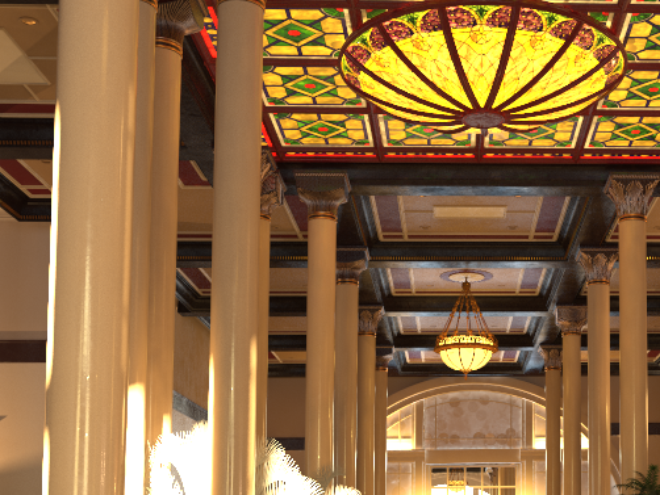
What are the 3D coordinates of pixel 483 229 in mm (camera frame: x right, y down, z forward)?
(2374, -303, 18140)

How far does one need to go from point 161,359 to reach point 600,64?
524cm

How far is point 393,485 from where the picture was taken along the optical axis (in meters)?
29.8

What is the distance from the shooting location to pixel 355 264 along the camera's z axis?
59.5 ft

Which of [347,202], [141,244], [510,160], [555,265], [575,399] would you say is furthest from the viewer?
[575,399]

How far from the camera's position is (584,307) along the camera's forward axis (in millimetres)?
21614

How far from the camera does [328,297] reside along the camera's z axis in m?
14.6

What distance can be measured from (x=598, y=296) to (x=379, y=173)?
14.9ft

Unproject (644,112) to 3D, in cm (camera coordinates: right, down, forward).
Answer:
(359, -158, 1331)

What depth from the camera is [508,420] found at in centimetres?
2994

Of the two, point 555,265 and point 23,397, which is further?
point 555,265

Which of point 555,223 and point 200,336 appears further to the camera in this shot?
point 200,336

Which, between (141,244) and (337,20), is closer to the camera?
(141,244)

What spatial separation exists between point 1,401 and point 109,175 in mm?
12816

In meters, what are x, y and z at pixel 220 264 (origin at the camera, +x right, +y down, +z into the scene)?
(-0.81, 0.15, 8.95)

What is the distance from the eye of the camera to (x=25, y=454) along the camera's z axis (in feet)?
56.7

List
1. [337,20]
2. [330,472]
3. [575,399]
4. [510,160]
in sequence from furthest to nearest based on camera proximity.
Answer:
[575,399] > [510,160] > [330,472] > [337,20]

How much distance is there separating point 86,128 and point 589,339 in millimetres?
13187

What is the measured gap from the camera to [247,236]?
29.6ft

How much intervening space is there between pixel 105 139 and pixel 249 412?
356cm

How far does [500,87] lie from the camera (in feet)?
38.2

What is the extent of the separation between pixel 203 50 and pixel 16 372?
23.9 ft

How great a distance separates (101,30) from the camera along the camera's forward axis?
5.70 m
